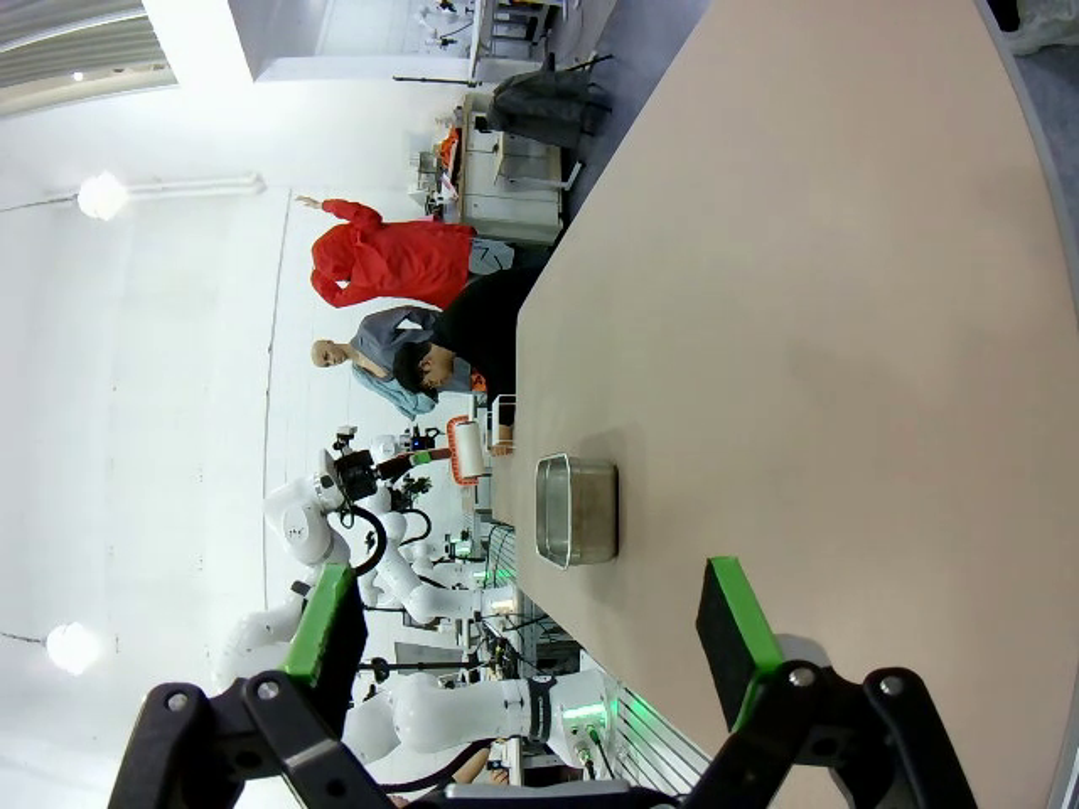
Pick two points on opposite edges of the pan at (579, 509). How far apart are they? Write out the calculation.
Actual size ≈ 11.2 cm
Edges: (576, 457), (576, 565)
Size in the image = 565 − 457 = 108 px
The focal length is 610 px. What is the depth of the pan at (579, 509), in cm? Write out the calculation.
Depth = focal length × actual size / size in the image = 610 × 11.2 / 108 = 63.3 cm
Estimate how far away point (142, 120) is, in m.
3.391
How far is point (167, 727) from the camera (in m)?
0.085
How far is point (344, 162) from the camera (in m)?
4.301
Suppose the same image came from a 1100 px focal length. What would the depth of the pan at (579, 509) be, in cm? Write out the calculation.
Depth = focal length × actual size / size in the image = 1100 × 11.2 / 108 = 114.1 cm
